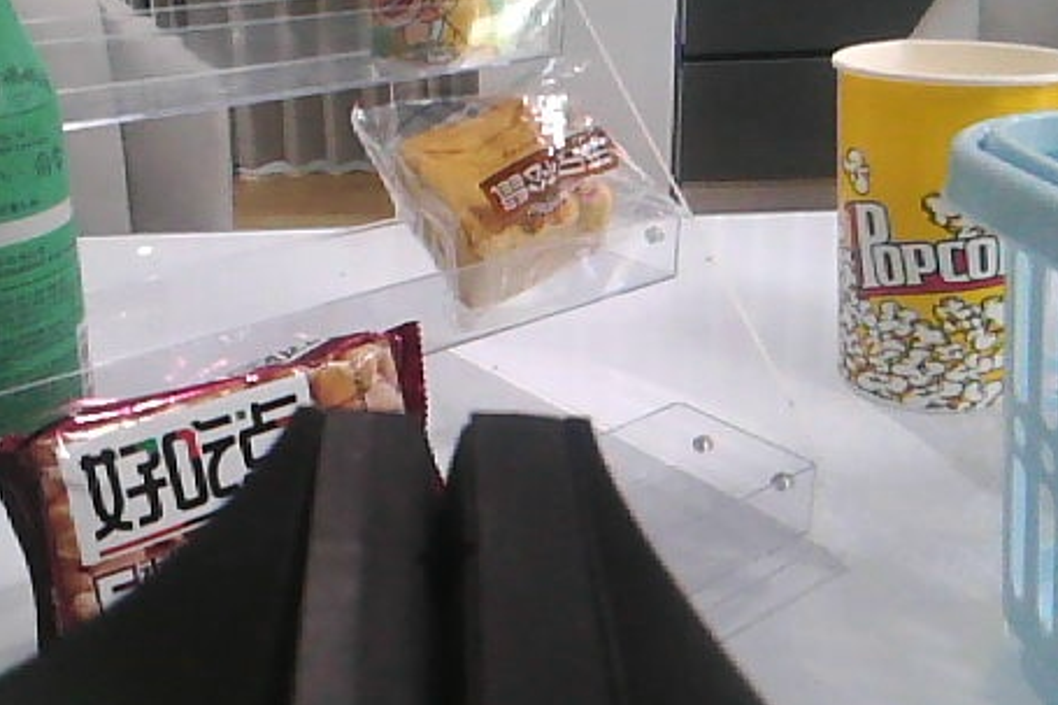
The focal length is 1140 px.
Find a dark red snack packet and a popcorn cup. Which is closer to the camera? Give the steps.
Dark red snack packet: pixel (103, 489), depth ~ 32.7 cm
Popcorn cup: pixel (919, 268), depth ~ 57.6 cm
Compare the depths: 32.7 < 57.6
Closer: dark red snack packet
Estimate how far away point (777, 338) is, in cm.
70.0
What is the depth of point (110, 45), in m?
0.430
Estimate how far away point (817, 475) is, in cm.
54.2
